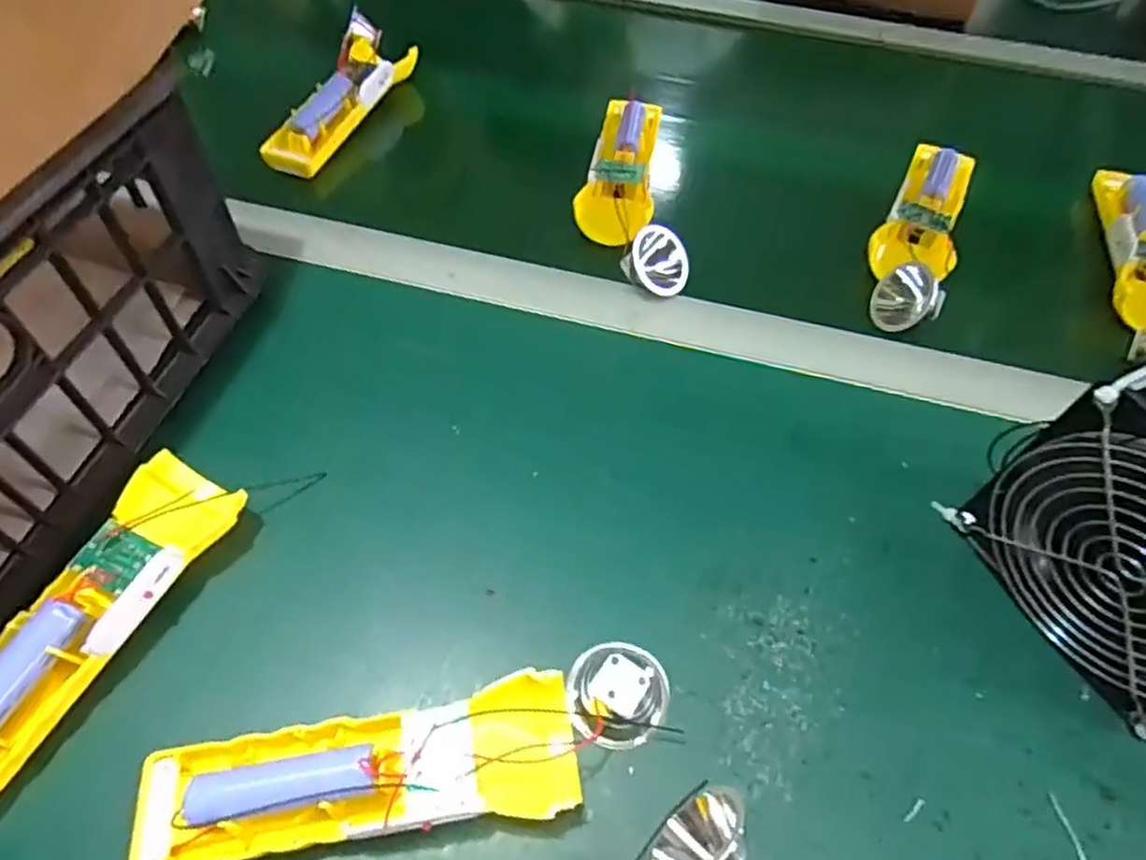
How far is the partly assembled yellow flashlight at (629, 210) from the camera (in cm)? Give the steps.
Edges: (618, 99), (655, 297)
Physical size ≈ 14.7 cm
Apparent size = sqrt((655 - 618)^2 + (297 - 99)^2) = 201 px
Focal length ≈ 700 px
Distance = focal length * physical size / apparent size = 700 * 14.7 / 201 = 51.2 cm
